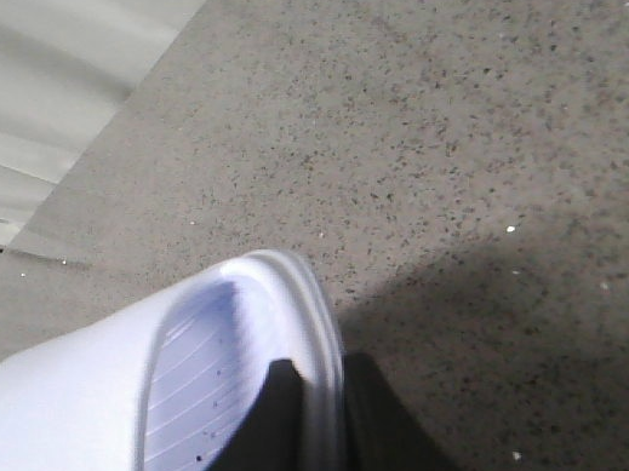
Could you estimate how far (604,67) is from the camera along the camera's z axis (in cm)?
22.2

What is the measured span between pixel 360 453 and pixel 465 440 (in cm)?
15.9

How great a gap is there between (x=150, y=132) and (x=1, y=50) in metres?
0.18

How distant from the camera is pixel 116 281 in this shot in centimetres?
53.9

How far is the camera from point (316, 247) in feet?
1.07

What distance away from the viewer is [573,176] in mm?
219

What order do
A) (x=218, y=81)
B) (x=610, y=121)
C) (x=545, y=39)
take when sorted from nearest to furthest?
1. (x=610, y=121)
2. (x=545, y=39)
3. (x=218, y=81)

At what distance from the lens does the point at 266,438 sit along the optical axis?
0.08 meters

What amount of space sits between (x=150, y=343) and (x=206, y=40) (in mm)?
417

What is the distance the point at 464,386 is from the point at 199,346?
11.0 cm

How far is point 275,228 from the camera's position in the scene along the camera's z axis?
0.36 meters

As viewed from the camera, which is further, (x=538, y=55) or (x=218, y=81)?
(x=218, y=81)

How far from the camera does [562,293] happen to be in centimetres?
21.0

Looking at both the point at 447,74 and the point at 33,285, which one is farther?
the point at 33,285

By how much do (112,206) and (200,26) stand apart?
0.20 meters

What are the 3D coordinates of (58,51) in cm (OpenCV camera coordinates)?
(-26.4, -19.0, 62.3)

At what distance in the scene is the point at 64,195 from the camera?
73.8 cm

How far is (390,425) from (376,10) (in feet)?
0.99

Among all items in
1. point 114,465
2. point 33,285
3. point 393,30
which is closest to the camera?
point 114,465

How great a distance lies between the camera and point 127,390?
15.5cm

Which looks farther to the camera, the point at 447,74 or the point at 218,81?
the point at 218,81

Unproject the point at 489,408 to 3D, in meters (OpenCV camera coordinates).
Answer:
(0.065, 0.064, 0.220)

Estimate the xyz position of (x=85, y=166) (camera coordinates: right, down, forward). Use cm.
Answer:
(-26.9, -8.1, 70.5)
